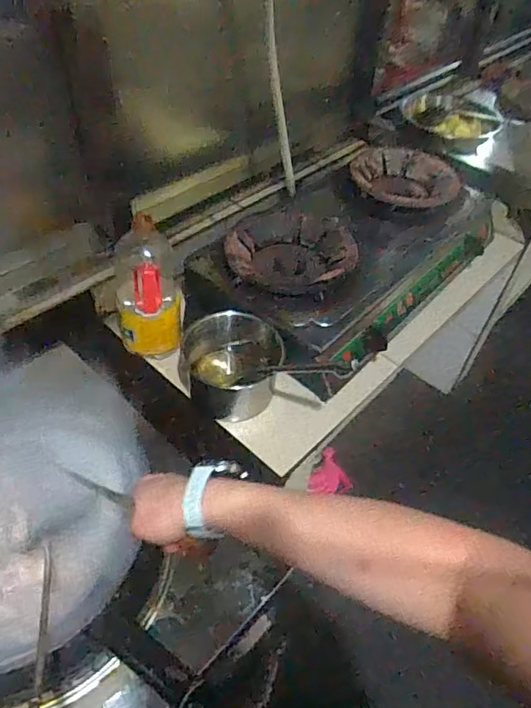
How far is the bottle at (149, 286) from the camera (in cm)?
91.8
